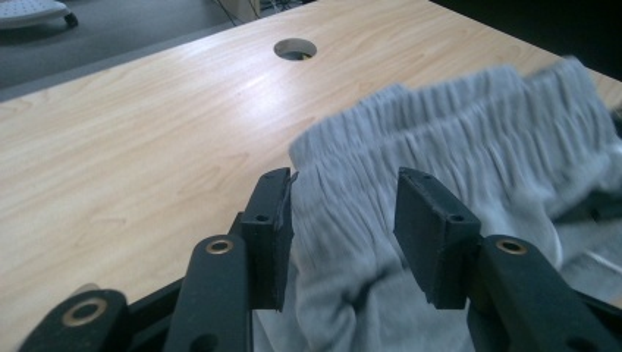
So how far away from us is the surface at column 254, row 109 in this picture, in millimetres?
295 mm or so.
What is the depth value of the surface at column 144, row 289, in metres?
Depth: 0.187 m.
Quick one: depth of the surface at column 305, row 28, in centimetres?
39.8 cm from the camera.
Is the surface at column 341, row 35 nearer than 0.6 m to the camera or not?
yes
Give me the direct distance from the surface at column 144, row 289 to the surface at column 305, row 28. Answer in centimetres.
About 34.1 cm, straight-line.
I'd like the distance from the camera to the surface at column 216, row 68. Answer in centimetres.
Somewhere near 33.3 cm.
